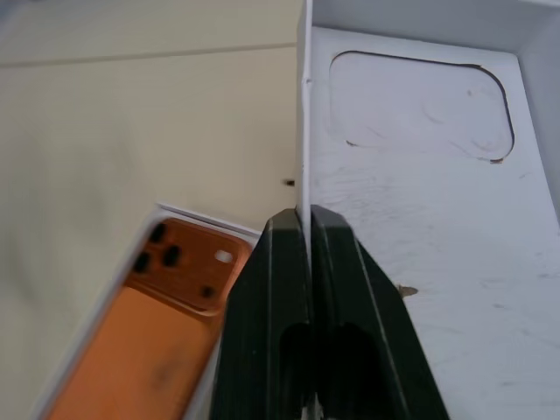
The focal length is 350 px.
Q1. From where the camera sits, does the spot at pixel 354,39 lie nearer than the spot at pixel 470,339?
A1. No

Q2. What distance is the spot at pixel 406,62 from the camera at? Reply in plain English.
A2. Measured from the camera, the spot at pixel 406,62 is 148mm away.

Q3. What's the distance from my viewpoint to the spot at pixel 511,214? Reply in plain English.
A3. The camera is separated from the spot at pixel 511,214 by 126mm.

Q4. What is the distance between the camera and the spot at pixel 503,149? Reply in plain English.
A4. The scene depth at the spot at pixel 503,149 is 139mm.

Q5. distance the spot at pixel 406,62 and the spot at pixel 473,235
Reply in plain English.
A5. The distance separating the spot at pixel 406,62 and the spot at pixel 473,235 is roughly 79mm.

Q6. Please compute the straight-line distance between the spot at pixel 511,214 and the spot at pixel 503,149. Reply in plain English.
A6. Measured in 3D, the distance from the spot at pixel 511,214 to the spot at pixel 503,149 is 30mm.

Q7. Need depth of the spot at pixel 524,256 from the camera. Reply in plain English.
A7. The z-distance from the camera to the spot at pixel 524,256 is 118mm.

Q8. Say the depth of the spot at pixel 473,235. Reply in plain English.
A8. The range from the camera to the spot at pixel 473,235 is 119mm.

